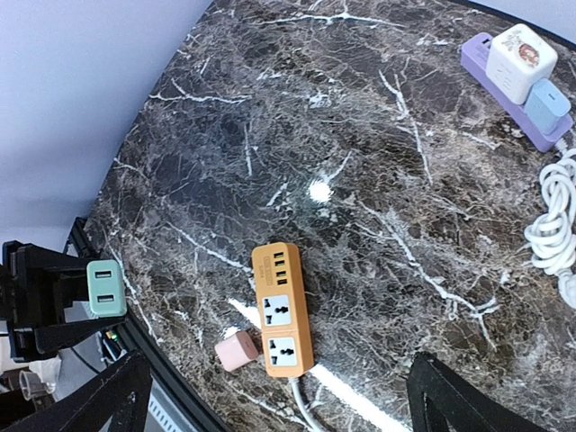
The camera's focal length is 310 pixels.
Q1. What lateral offset do the fingertips have to make up to be aligned with the plug at column 106, row 296?
A. 13 cm right B. 13 cm left
A1. B. 13 cm left

Q2. In the camera on the hand, the purple power strip at column 477, row 49 is how much up or down from the gripper center line?
A. 15 cm up B. 15 cm down
A2. A. 15 cm up

Q3. fingertips to the orange power strip at column 286, row 337 under 10 cm?
A. No B. Yes
A3. A. No

Q4. teleop check: sideways distance from claw to the purple power strip at column 477, row 49?
A. 24 cm left B. 24 cm right
A4. B. 24 cm right

Q5. How much farther forward along the gripper's pointing direction is the plug at column 106, row 296 than the fingertips?
A. 17 cm B. 9 cm
A5. B. 9 cm

